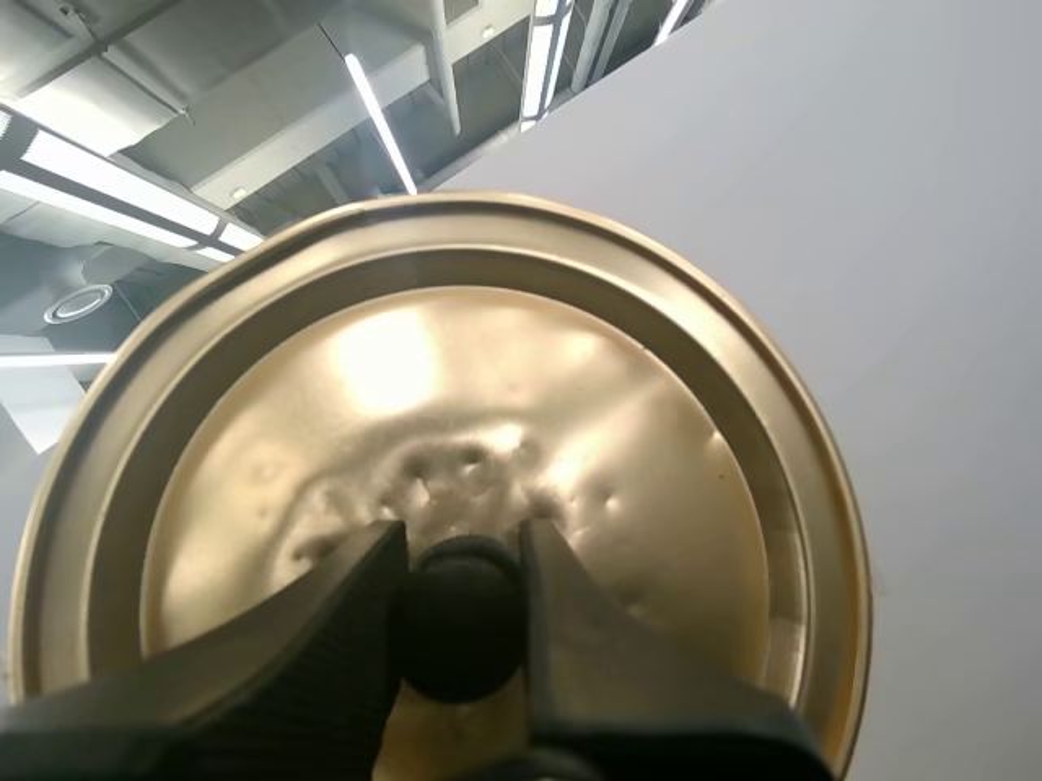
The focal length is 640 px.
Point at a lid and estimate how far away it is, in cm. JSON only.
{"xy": [453, 365], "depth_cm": 14.8}
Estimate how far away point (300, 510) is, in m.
0.141
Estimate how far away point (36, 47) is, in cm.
218.5
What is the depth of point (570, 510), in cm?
14.4
